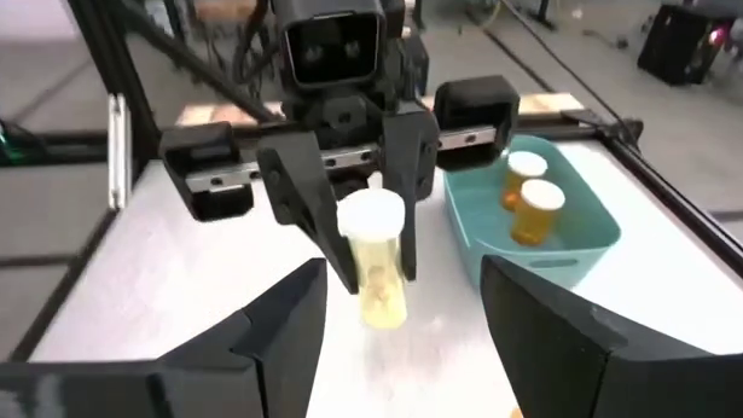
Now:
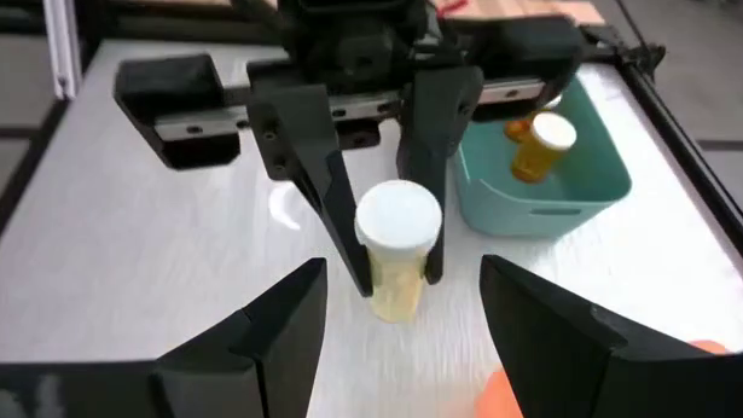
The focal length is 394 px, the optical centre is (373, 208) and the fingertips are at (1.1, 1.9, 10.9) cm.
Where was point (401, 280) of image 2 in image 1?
[383, 278]
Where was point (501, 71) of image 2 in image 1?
[459, 123]
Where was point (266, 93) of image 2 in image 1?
[270, 140]
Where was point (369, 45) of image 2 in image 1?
[346, 103]
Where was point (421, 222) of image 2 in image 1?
[390, 215]
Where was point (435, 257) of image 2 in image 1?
[408, 247]
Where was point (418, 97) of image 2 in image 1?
[387, 138]
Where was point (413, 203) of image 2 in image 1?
[384, 205]
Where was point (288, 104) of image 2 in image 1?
[287, 148]
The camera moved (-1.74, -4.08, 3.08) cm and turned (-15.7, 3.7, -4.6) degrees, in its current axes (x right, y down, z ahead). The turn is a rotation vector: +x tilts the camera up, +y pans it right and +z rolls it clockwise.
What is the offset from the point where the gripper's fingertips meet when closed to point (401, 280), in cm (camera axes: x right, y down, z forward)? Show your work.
In image 1: (383, 278)
Lens distortion: small
Without the rotation = (383, 278) rotated by (15.7, -3.7, 4.6) degrees = (356, 169)
Parallax in y = 169 - 280 = -111 px
Pixels from centre = 169 - 208 = -39 px
Depth = (focal length * move down - pixels from centre * move ahead) / parallax = (394 * (-4.08) - (-39) * 3.08) / (-111) = (-1607.52 - (-120.12)) / (-111) = -1487.4 / (-111) = 13.4 cm
Right of the camera = (x - centre x) * depth / focal length = (401 - 373) * 13.4 / 394 = 1.0 cm
Down from the camera = (y - centre y) * depth / focal length = (280 - 208) * 13.4 / 394 = 2.4 cm
Offset = (right, down, depth) - fingertips = (1.0, 2.4, 13.4) - (1.1, 1.9, 10.9) = (-0.1, 0.5, 2.5) cm
Is that point where the fingertips would close? no
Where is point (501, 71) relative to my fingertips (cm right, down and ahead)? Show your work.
In image 1: (459, 123)
Lens distortion: small
Without the rotation = (459, 123) rotated by (15.7, -3.7, 4.6) degrees = (452, 9)
Parallax in y = 9 - 71 = -62 px
Pixels from centre = 9 - 208 = -199 px
Depth = (focal length * move down - pixels from centre * move ahead) / parallax = (394 * (-4.08) - (-199) * 3.08) / (-62) = (-1607.52 - (-612.92)) / (-62) = -994.6 / (-62) = 16.0 cm
Right of the camera = (x - centre x) * depth / focal length = (501 - 373) * 16.0 / 394 = 5.2 cm
Down from the camera = (y - centre y) * depth / focal length = (71 - 208) * 16.0 / 394 = -5.6 cm
Offset = (right, down, depth) - fingertips = (5.2, -5.6, 16.0) - (1.1, 1.9, 10.9) = (4.1, -7.5, 5.1) cm
Is that point where the fingertips would close? no
